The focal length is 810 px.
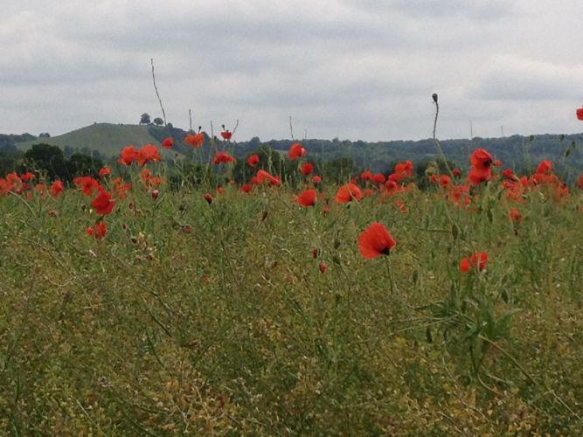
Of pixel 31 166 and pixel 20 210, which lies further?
pixel 31 166

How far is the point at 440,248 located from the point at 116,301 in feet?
6.51

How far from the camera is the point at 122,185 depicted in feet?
19.7

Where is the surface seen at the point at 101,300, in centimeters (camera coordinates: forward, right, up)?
(257, -60, -26)

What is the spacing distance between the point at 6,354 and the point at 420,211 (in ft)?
12.8

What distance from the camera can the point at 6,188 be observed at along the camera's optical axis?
620cm

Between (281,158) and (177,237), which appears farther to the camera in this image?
(281,158)

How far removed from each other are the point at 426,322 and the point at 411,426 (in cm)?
75

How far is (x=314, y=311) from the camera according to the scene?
8.63ft

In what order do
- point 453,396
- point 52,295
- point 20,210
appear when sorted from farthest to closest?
point 20,210
point 52,295
point 453,396

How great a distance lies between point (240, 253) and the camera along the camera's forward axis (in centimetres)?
305

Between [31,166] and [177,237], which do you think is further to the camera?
[31,166]

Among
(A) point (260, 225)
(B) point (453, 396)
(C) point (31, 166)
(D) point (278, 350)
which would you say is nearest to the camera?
(B) point (453, 396)

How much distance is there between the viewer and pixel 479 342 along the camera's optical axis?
2553 millimetres

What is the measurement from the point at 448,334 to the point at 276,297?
1.93 ft

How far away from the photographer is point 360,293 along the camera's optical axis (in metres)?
2.76

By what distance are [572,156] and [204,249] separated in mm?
3756

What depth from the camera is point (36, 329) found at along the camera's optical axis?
2.58m

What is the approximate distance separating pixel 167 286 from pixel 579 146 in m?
3.74

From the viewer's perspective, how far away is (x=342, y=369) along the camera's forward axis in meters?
2.44

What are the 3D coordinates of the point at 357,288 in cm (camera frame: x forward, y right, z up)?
(276, 23, -24)

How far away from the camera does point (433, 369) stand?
2.06 m

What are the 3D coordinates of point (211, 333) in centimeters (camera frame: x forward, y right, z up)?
(256, -25, -36)
